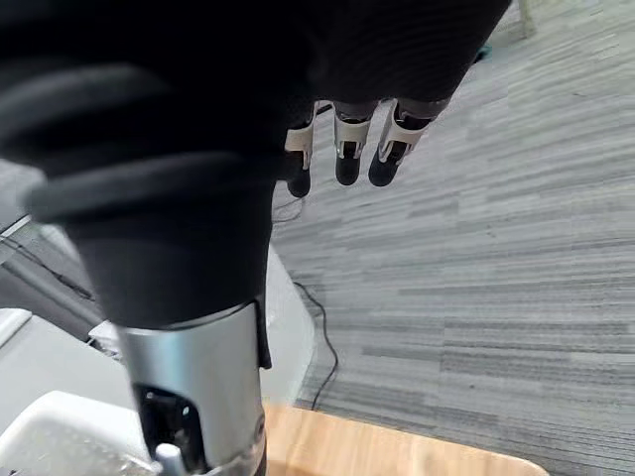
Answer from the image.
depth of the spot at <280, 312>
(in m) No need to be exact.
0.78 m.
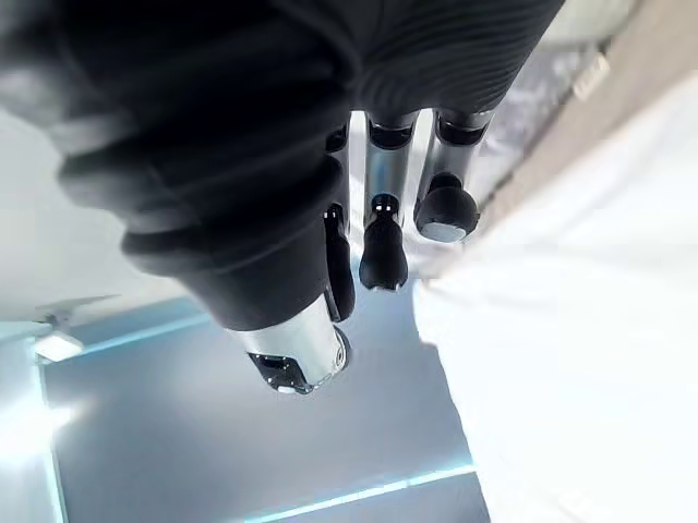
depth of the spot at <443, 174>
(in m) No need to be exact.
0.12 m.
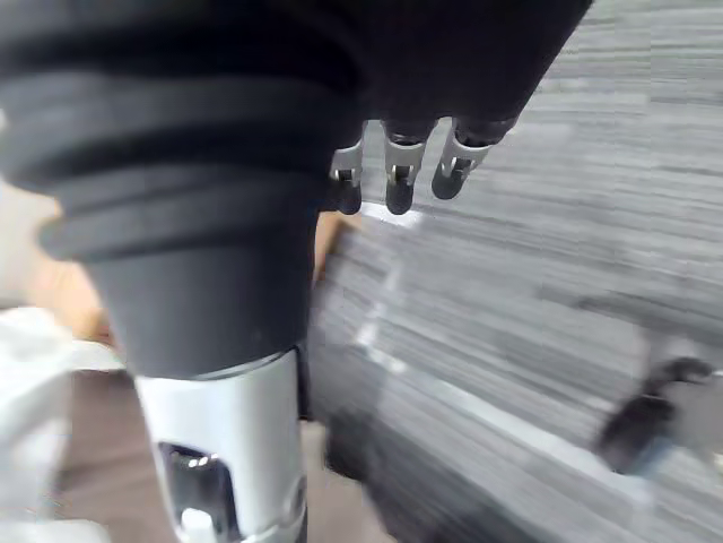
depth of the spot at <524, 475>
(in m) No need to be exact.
0.51 m.
